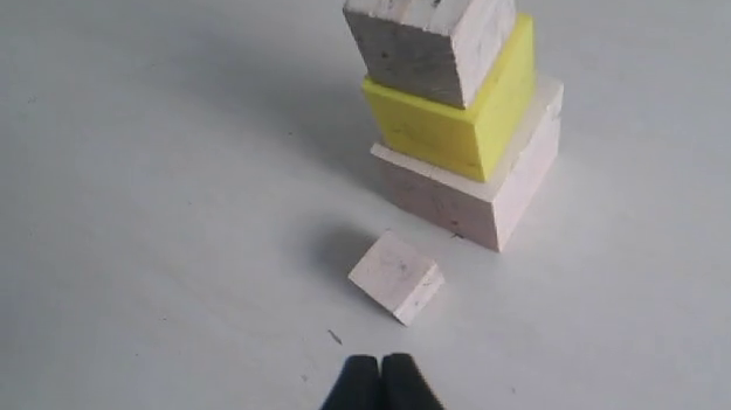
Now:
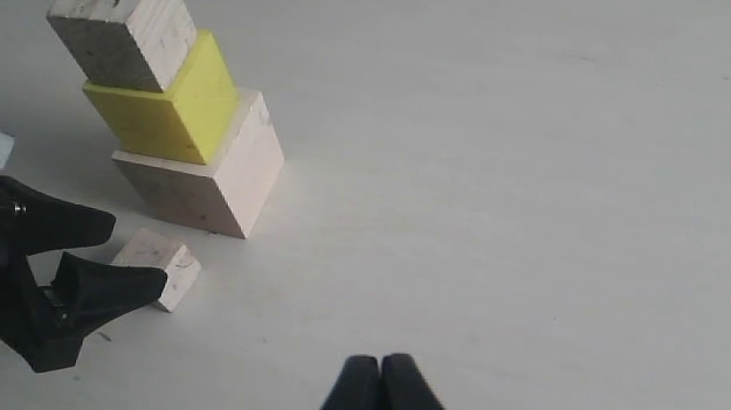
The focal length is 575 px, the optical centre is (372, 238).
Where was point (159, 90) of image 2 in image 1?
[460, 106]
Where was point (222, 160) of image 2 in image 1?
[505, 179]
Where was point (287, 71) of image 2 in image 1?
[571, 23]
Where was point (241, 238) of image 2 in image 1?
[494, 251]
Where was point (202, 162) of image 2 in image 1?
[481, 180]
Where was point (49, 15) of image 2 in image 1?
[347, 9]
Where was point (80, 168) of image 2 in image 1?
[317, 125]
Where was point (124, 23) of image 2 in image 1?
[448, 36]
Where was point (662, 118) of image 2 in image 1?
out of view
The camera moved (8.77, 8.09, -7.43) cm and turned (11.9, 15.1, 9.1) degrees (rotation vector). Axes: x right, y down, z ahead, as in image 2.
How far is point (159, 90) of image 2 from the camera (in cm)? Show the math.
Same point in image 1: (460, 106)
Lens distortion: small
With the camera's turn undone = (460, 106) rotated by (-11.9, -15.1, -9.1) degrees = (295, 228)
Disparity in y = 228 - 90 = 138 px
Pixels from centre = 228 - 238 = -10 px
Depth = (focal length * move down - pixels from centre * move ahead) / disparity = (575 * 8.09 - (-10) * (-7.43)) / 138 = (4651.75 - 74.3) / 138 = 4577.45 / 138 = 33.2 cm
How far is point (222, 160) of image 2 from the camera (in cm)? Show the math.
Same point in image 1: (505, 179)
Lens distortion: small
With the camera's turn undone = (505, 179) rotated by (-11.9, -15.1, -9.1) degrees = (350, 291)
Disparity in y = 291 - 160 = 131 px
Pixels from centre = 291 - 238 = 53 px
Depth = (focal length * move down - pixels from centre * move ahead) / disparity = (575 * 8.09 - 53 * (-7.43)) / 131 = (4651.75 - (-393.79)) / 131 = 5045.54 / 131 = 38.5 cm
